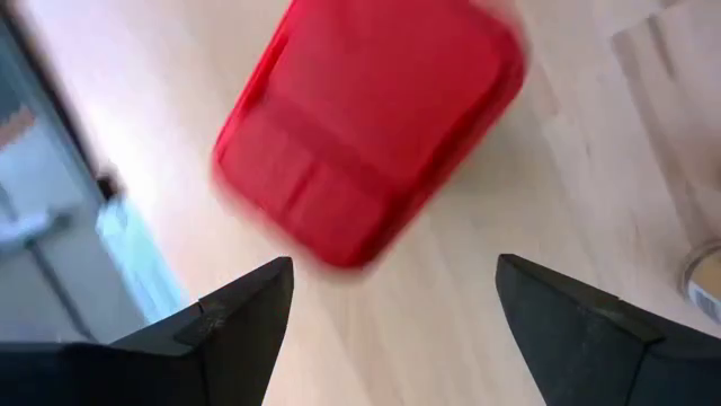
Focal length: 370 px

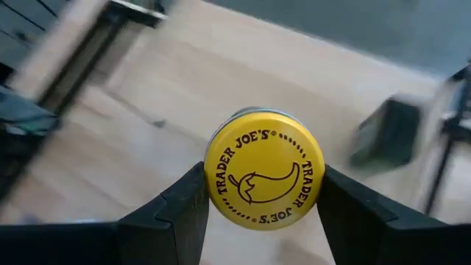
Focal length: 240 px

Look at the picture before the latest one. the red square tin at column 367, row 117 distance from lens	75 mm
